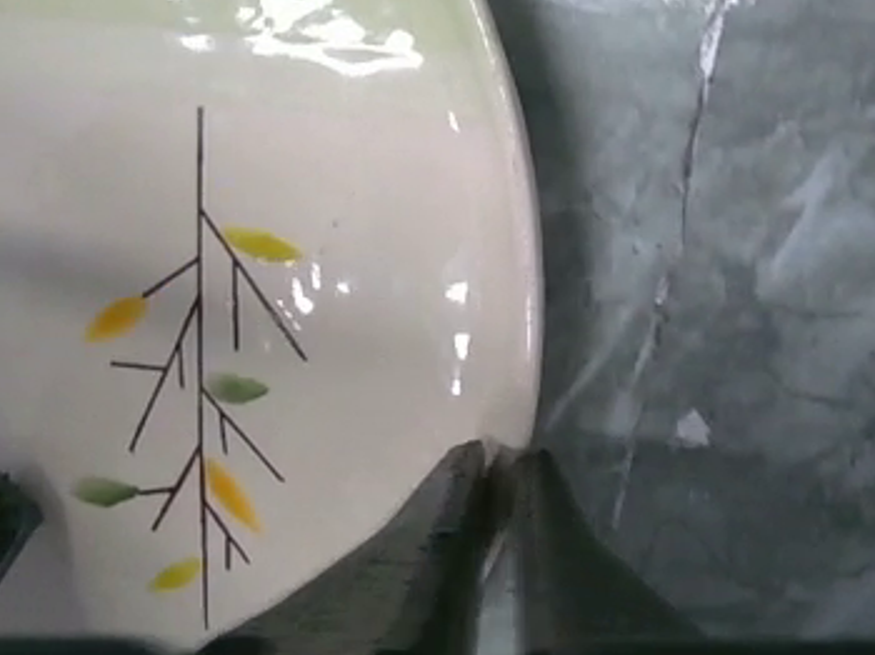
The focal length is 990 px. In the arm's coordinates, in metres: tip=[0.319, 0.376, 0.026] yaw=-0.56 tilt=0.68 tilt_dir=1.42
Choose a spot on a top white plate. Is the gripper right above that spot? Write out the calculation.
Top white plate: at (123, 171)
Going straight down, the gripper lands at: (516, 455)
Error right in the image ≈ -0.065 m
Error up in the image ≈ 0.044 m
Image right, in the arm's axes = (cos(yaw), sin(yaw)) = (cos(-0.56), sin(-0.56)) = (0.847, -0.531)
Image up, in the arm's axes = (-sin(yaw), cos(yaw)) = (0.531, 0.847)
Move = error right × image right + error up × image up = -0.065 × (0.847, -0.531) + 0.044 × (0.531, 0.847) = (-0.032, 0.072) m
Goal = tip + move = (0.319, 0.376) + (-0.032, 0.072) = (0.287, 0.448) m
Length of the move = √((-0.032)² + 0.072²) = 0.079 m
Lined up (within 0.02 m)? 0.079 ≥ 0.02, so no
